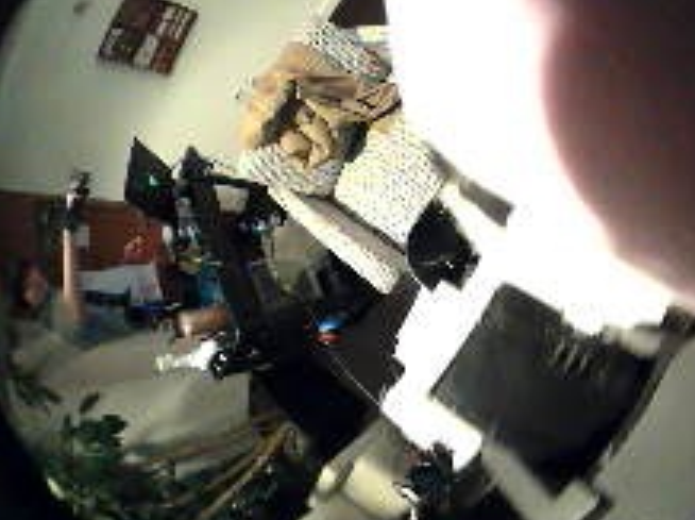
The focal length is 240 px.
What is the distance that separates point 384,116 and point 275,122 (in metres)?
0.404

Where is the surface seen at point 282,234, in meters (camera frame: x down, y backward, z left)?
(-0.129, -1.291, 0.353)

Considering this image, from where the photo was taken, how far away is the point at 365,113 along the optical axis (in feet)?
2.404

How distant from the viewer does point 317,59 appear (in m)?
0.627

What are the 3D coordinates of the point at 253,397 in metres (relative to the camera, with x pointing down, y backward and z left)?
(0.919, -1.503, 0.653)

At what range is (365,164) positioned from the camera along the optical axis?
873 millimetres

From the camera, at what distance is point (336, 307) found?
0.994m

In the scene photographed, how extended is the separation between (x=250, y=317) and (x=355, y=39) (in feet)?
3.330

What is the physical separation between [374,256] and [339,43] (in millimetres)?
748

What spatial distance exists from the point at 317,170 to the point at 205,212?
19.03 inches

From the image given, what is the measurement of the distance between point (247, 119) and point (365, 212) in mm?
520

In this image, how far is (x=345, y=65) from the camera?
0.699 metres

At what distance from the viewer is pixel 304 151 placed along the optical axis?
0.771 meters

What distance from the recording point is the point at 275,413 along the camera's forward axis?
1.327 m

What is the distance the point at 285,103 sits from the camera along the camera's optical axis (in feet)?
2.101

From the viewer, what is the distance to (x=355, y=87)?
27.28 inches

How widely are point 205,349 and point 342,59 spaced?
3.466ft

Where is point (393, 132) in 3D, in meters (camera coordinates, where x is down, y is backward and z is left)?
(-0.460, -0.776, -0.154)
